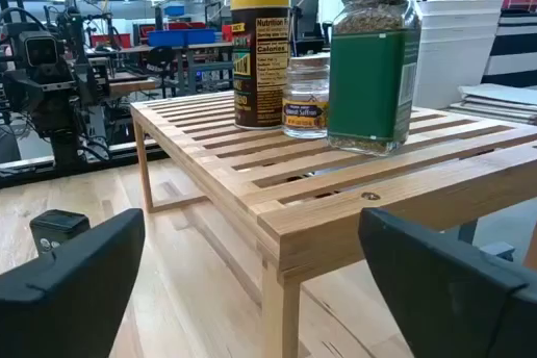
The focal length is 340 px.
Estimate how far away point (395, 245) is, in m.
0.09
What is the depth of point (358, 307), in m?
0.33
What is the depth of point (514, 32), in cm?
117.4
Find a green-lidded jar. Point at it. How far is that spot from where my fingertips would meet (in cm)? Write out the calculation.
Where the fingertips would meet: at (252, 227), depth ≈ 10.9 cm
Green-lidded jar: at (375, 41), depth ≈ 19.0 cm
Ahead = object depth − fingertip depth = 19.0 − 10.9 = 8.1 cm
Right of the fingertips ≈ 7.7 cm
Down from the fingertips ≈ -9.1 cm
Distance = √(ahead² + right² + down²) = √(8.1² + 7.7² + (-9.1)²) = 14.4 cm
